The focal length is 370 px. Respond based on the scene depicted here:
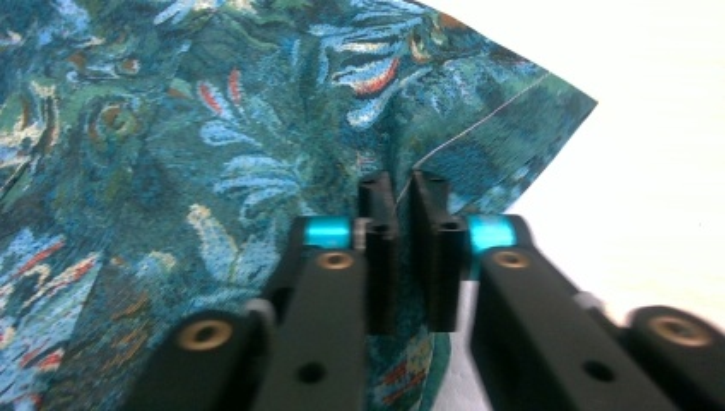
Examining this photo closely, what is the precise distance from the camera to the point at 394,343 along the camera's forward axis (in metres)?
0.088

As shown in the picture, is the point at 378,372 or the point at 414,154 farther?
the point at 414,154

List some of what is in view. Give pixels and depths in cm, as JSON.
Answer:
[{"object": "sleeve", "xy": [257, 136], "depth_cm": 12.8}, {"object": "white sheet", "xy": [648, 129], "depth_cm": 15.5}]

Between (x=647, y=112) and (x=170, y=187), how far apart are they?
19.1 cm

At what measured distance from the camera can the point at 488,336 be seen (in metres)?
0.069

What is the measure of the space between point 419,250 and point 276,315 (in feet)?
0.125

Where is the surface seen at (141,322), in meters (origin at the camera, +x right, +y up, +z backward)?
(-0.059, -0.032, -0.099)

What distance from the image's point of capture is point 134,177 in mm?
119

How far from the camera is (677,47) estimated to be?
0.175 metres

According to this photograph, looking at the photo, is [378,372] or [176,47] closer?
[378,372]

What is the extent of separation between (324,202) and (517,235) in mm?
50

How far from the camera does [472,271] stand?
8.3 cm

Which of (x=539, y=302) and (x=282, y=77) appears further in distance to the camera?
(x=282, y=77)

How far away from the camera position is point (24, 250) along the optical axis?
0.108m

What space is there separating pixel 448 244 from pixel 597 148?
107 mm

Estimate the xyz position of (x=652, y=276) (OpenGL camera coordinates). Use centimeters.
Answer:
(10.1, -2.5, -12.8)

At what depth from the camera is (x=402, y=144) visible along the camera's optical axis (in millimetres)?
109

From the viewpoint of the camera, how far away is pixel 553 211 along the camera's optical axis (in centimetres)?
13.8
